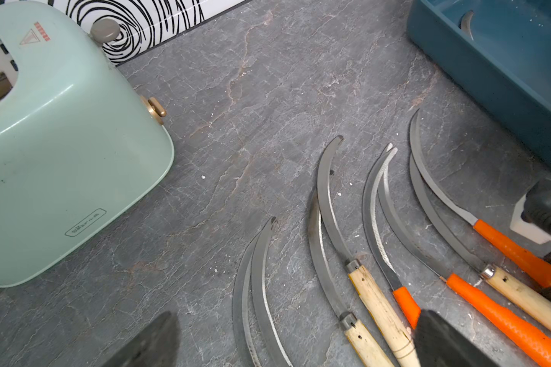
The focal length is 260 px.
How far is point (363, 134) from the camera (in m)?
0.360
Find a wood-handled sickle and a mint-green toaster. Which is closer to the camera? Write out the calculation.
Wood-handled sickle: pixel (389, 323), depth ≈ 25.4 cm
Mint-green toaster: pixel (50, 164), depth ≈ 20.4 cm
Depths: 20.4 < 25.4
Answer: mint-green toaster
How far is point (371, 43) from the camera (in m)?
0.425
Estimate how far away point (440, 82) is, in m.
0.395
